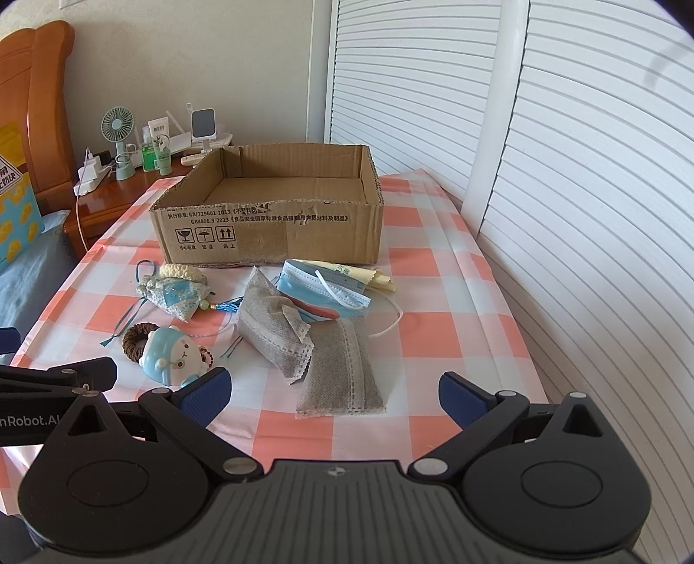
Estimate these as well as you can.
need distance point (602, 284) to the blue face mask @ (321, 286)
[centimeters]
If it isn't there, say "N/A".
32.7

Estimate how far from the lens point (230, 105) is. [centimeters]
90.0

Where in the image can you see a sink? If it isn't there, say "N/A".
N/A

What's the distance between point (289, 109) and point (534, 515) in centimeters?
119.1

